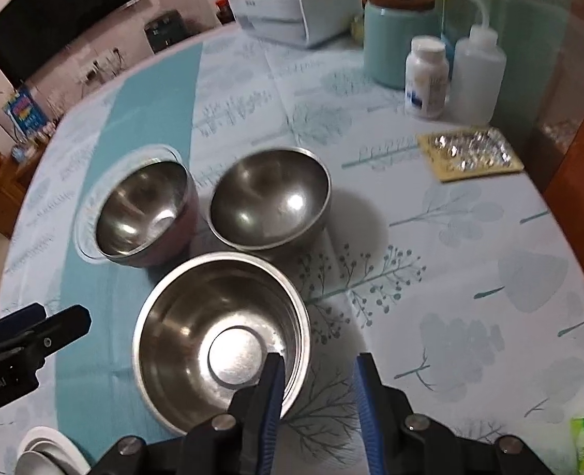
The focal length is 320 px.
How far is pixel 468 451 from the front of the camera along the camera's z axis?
59 mm

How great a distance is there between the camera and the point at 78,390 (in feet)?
0.897

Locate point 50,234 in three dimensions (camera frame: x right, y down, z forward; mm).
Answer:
(-419, -22, 431)

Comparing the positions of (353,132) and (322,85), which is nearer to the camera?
(353,132)

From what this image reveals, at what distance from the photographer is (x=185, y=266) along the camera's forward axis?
0.836ft

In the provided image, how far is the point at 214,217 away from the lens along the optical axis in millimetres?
271

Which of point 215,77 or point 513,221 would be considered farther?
point 215,77

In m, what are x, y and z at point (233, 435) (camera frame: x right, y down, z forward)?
(-0.017, 0.051, 0.070)

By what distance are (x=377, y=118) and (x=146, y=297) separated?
34.2 centimetres

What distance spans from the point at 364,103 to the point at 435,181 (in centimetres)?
15.8

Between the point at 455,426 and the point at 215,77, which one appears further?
the point at 215,77

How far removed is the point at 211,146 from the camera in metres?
0.410

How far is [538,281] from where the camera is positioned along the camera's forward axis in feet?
0.731

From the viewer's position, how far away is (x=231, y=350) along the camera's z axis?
259mm

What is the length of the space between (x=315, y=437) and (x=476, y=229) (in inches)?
9.25

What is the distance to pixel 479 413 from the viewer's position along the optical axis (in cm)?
18.4

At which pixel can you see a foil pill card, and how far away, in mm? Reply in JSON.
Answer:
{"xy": [470, 154], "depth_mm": 303}

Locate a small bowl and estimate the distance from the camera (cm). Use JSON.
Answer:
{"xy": [271, 203], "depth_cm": 29.0}

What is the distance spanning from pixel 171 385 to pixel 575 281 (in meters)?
0.384
